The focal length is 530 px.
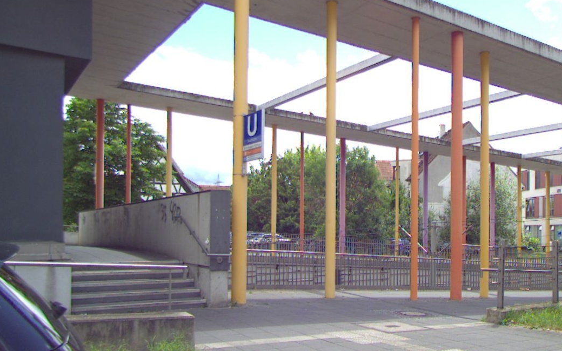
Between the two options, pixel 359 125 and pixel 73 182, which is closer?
pixel 359 125

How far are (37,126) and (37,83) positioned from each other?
69 centimetres

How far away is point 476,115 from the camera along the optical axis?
1417 centimetres

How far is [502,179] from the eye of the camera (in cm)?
5447

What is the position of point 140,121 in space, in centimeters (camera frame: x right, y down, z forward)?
(-807, -294, 3208)

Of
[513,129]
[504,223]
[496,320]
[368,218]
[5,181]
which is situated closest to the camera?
[496,320]

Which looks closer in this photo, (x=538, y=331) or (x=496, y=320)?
(x=538, y=331)

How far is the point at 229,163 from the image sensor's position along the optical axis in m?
9.88

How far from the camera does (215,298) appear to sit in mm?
9286

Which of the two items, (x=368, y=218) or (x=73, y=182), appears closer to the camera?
(x=73, y=182)

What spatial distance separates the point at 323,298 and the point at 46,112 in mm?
6001

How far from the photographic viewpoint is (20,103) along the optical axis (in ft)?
30.5

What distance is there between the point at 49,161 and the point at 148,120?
23.1 meters

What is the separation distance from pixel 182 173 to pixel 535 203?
162ft

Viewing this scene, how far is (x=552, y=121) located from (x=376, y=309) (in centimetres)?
1763

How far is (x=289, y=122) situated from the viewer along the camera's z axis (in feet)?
81.7

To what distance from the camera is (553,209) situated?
68.2 metres

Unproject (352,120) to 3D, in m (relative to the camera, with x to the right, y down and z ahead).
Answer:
(3.36, -2.41, 24.80)

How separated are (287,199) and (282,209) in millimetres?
874

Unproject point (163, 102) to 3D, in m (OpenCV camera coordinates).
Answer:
(-4.67, -2.79, 22.23)

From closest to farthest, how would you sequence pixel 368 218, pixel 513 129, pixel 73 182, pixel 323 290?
pixel 323 290
pixel 513 129
pixel 73 182
pixel 368 218

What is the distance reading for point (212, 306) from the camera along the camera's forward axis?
8.97 m

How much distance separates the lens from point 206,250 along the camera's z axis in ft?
30.2
